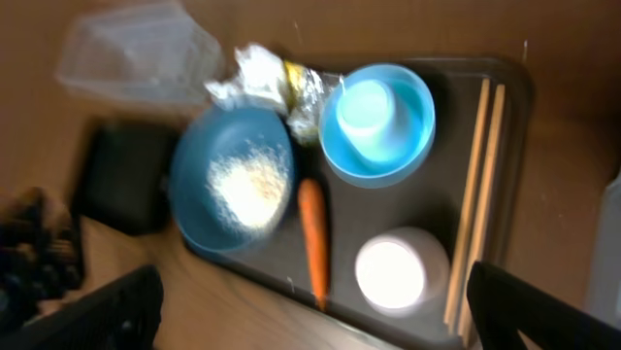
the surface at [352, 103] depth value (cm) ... 28.8
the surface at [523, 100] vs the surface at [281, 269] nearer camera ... surface at [523, 100]
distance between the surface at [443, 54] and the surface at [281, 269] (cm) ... 31.3
